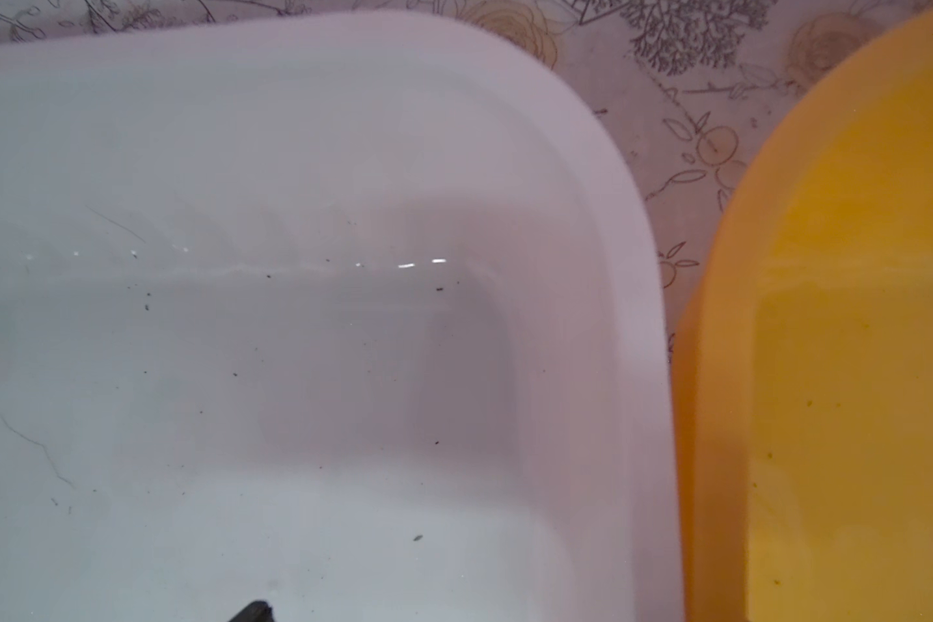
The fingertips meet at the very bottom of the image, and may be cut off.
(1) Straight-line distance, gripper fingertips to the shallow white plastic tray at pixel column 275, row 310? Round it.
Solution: About 11 centimeters
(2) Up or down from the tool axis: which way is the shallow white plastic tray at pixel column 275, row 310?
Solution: Up
